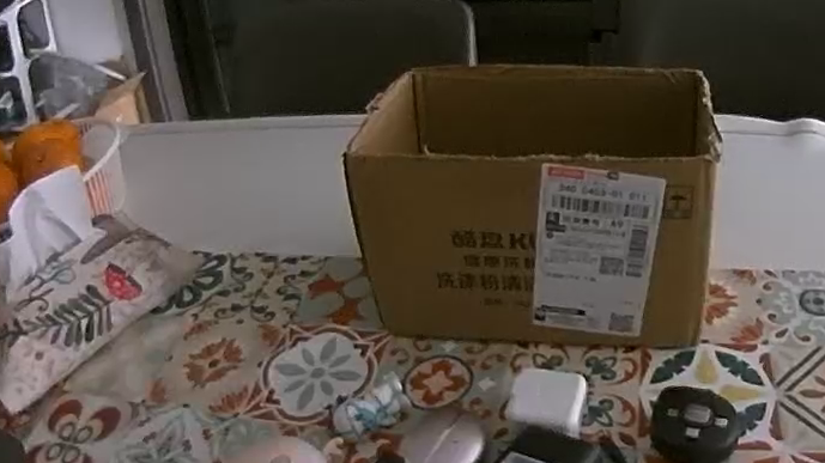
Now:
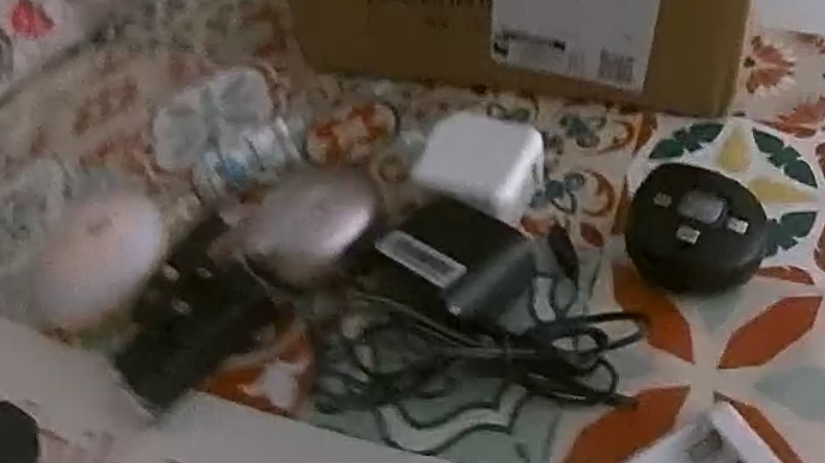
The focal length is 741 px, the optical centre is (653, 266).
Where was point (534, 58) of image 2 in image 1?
[563, 321]
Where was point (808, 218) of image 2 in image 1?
[762, 407]
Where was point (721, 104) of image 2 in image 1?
[692, 337]
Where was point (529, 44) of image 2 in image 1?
[560, 313]
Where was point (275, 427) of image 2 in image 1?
out of view
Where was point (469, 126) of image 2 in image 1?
[535, 377]
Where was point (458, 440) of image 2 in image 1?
out of view
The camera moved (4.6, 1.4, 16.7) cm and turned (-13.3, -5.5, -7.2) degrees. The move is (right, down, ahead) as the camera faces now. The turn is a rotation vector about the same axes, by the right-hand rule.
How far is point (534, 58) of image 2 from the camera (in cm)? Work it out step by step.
Same point in image 1: (563, 321)
Lens distortion: too large to triangulate
Estimated depth: about 33.6 cm
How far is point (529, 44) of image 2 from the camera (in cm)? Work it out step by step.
Same point in image 1: (560, 313)
Lens distortion: too large to triangulate
Estimated depth: about 33.0 cm
